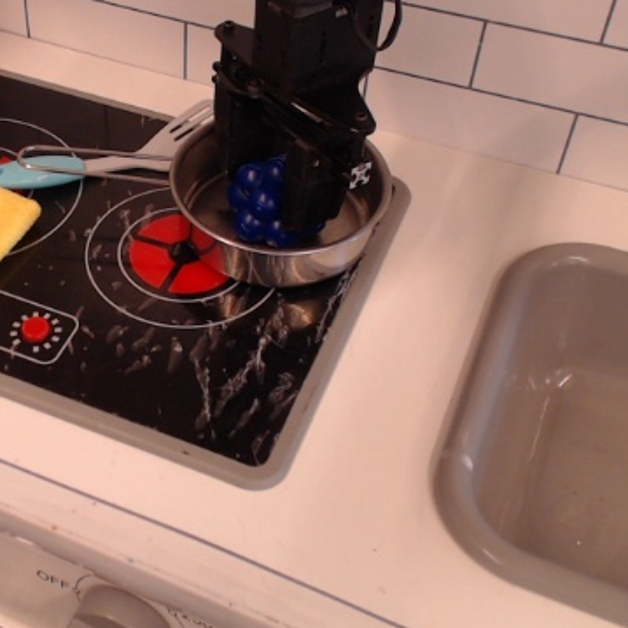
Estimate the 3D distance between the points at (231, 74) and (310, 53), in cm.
5.3
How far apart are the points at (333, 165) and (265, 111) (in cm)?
4.8
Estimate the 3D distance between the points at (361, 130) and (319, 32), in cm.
4.4
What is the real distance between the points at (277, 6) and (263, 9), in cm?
1.0
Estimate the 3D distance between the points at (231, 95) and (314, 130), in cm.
4.5
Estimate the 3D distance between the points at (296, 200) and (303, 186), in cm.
1.1
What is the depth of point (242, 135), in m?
0.488
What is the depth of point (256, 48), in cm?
44.3
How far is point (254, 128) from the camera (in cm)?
49.0
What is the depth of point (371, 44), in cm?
44.3
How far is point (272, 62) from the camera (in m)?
0.437
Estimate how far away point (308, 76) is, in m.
0.434
